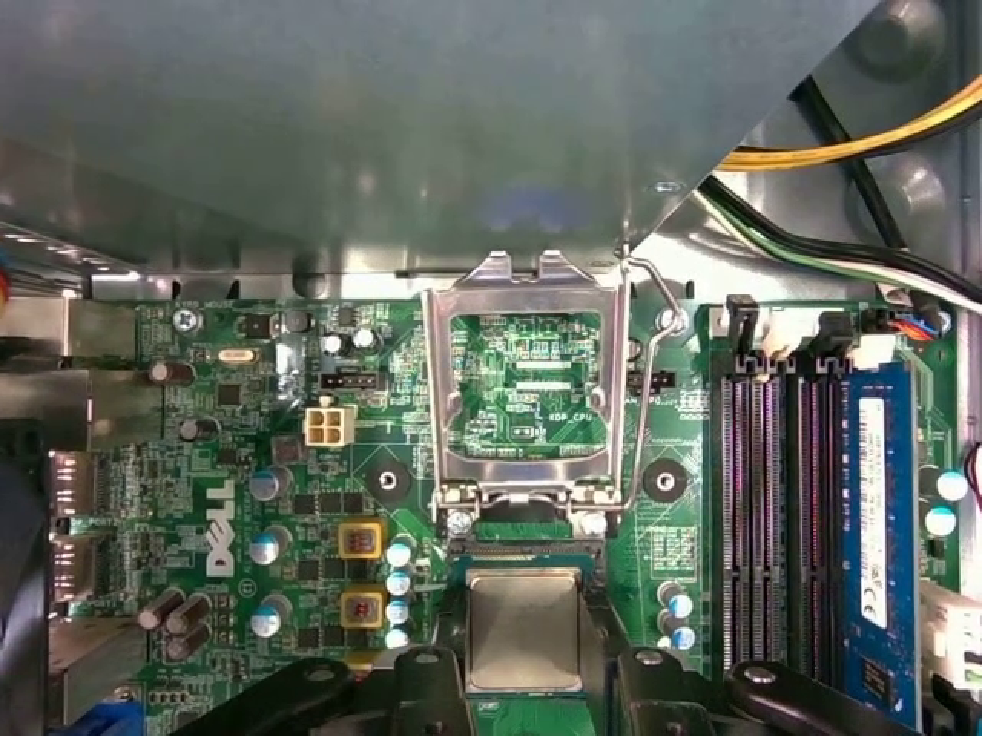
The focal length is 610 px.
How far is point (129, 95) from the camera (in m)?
0.068
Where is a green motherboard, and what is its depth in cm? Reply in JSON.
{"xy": [232, 445], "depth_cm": 16.5}
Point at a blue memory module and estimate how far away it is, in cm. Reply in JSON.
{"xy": [870, 523], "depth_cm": 14.3}
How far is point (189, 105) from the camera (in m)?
0.070
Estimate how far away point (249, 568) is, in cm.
16.5
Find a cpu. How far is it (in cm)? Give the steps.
Location: (525, 629)
Endpoints: (526, 568), (526, 693)
Apparent size = 693 - 568 = 125 px
Actual size: about 3.2 cm
Depth = focal length * actual size / apparent size = 610 * 3.2 / 125 = 15.6 cm
